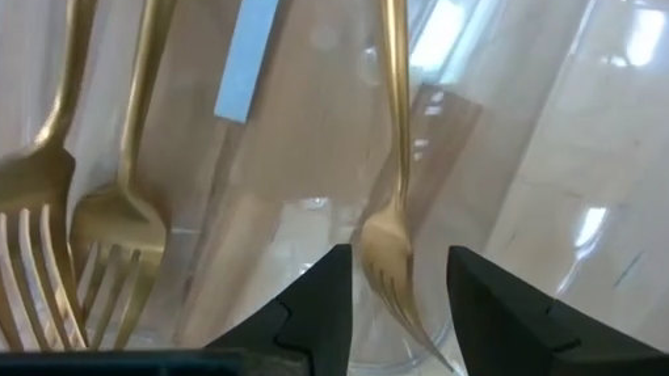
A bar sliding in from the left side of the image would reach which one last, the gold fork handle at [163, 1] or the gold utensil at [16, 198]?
the gold fork handle
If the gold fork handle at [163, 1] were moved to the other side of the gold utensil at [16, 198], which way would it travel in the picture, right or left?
left
